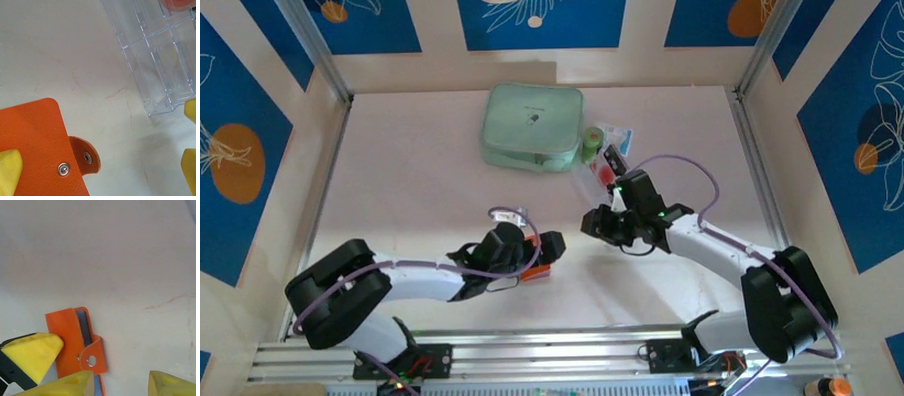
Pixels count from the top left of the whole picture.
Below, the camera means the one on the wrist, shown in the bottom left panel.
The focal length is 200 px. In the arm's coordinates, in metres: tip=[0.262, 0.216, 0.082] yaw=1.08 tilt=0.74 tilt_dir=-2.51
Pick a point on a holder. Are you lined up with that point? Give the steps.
Holder: at (70, 336)
Where the gripper would land if lowered vertically: (181, 341)
Error right in the picture: about -0.111 m
Error up in the picture: about -0.016 m (measured in the arm's xy plane; from this camera angle, the point appears above the landing spot)
Picture right, in the arm's axes = (cos(yaw), sin(yaw)) = (cos(1.08), sin(1.08)) = (0.471, 0.882)
Picture up, in the arm's axes = (-sin(yaw), cos(yaw)) = (-0.882, 0.471)
Move = error right * picture right + error up * picture up = -0.111 * (0.471, 0.882) + (-0.016) * (-0.882, 0.471) = (-0.038, -0.105) m
Target = tip + move = (0.262, 0.216) + (-0.038, -0.105) = (0.224, 0.111) m
Distance to move = sqrt((-0.038)^2 + (-0.105)^2) = 0.112 m
Lined up (within 0.02 m)? 0.112 >= 0.02, so no
